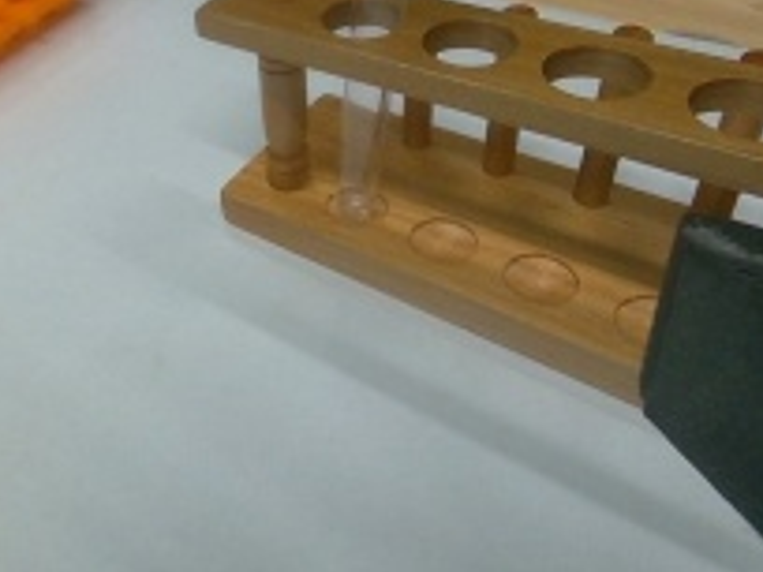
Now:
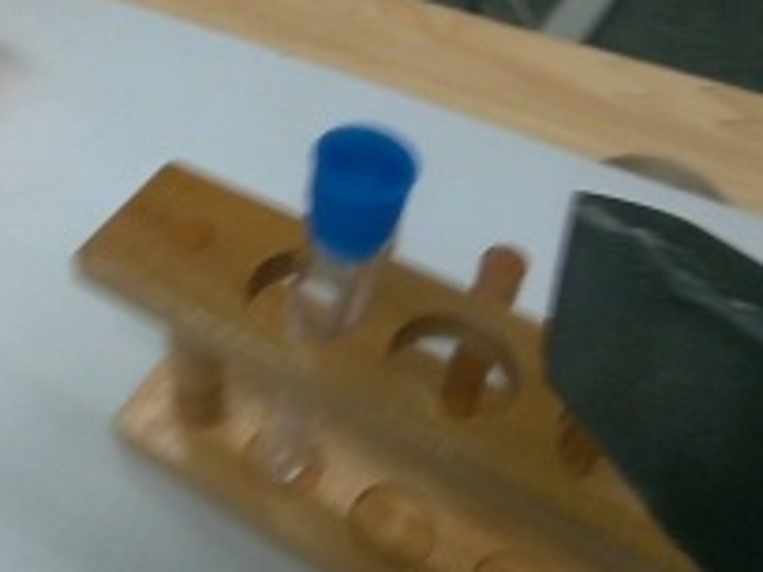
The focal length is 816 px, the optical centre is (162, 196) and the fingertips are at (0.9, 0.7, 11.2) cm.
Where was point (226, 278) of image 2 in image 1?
[305, 14]
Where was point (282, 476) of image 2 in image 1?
[356, 217]
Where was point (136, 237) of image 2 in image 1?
[241, 0]
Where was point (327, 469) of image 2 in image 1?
[390, 212]
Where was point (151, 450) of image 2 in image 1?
[250, 205]
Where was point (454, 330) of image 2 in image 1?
[474, 36]
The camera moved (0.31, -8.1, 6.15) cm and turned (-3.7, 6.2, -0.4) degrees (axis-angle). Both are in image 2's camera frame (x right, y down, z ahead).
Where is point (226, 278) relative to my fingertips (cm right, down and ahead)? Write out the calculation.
In image 1: (305, 14)
Lens distortion: small
Without the rotation = (305, 14) rotated by (3.7, -6.2, 0.4) degrees = (218, -39)
Shift in y = -39 - 278 = -317 px
Pixels from centre = -39 - 196 = -235 px
Depth = (focal length * move down - pixels from centre * move ahead) / shift = (816 * (-8.1) - (-235) * 6.15) / (-317) = (-6609.6 - (-1445.25)) / (-317) = -5164.35 / (-317) = 16.3 cm
Right of the camera = (x - centre x) * depth / focal length = (226 - 162) * 16.3 / 816 = 1.3 cm
Down from the camera = (y - centre y) * depth / focal length = (278 - 196) * 16.3 / 816 = 1.6 cm
From the fingertips = (right, down, depth) - fingertips = (1.3, 1.6, 16.3) - (0.9, 0.7, 11.2) = (0.4, 0.9, 5.1) cm
If I closed now, would that point be between the fingertips? no
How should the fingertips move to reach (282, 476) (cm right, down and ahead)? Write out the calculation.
In image 1: (356, 217)
Lens distortion: small
Without the rotation = (356, 217) rotated by (3.7, -6.2, 0.4) degrees = (265, 165)
Shift in y = 165 - 476 = -311 px
Pixels from centre = 165 - 196 = -31 px
Depth = (focal length * move down - pixels from centre * move ahead) / shift = (816 * (-8.1) - (-31) * 6.15) / (-311) = (-6609.6 - (-190.65)) / (-311) = -6418.95 / (-311) = 20.6 cm
Right of the camera = (x - centre x) * depth / focal length = (282 - 162) * 20.6 / 816 = 3.0 cm
Down from the camera = (y - centre y) * depth / focal length = (476 - 196) * 20.6 / 816 = 7.1 cm
From the fingertips = (right, down, depth) - fingertips = (3.0, 7.1, 20.6) - (0.9, 0.7, 11.2) = (2.1, 6.4, 9.4) cm
If I closed now, would that point be between the fingertips? no
